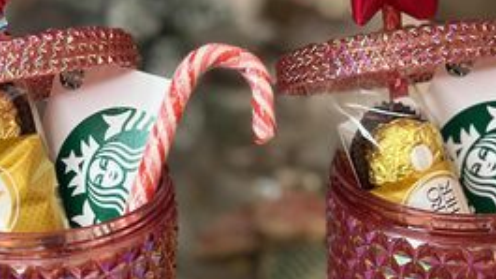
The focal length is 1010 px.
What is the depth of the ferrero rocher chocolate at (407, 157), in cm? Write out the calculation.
Edges: (362, 114), (468, 213)
True size ≈ 6.1 cm
Size in the image = √((468 − 362)² + (213 − 114)²) = 145 px
Distance from the camera = focal length × true size / size in the image = 1010 × 6.1 / 145 = 42.5 cm
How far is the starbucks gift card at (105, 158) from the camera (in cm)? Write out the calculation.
Edges: (128, 70), (75, 228)
True size ≈ 7.1 cm
Size in the image = √((128 − 75)² + (228 − 70)²) = 167 px
Distance from the camera = focal length × true size / size in the image = 1010 × 7.1 / 167 = 42.9 cm
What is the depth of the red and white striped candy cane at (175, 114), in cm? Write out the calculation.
Edges: (130, 193), (275, 116)
True size ≈ 6.7 cm
Size in the image = √((275 − 130)² + (193 − 116)²) = 164 px
Distance from the camera = focal length × true size / size in the image = 1010 × 6.7 / 164 = 41.3 cm
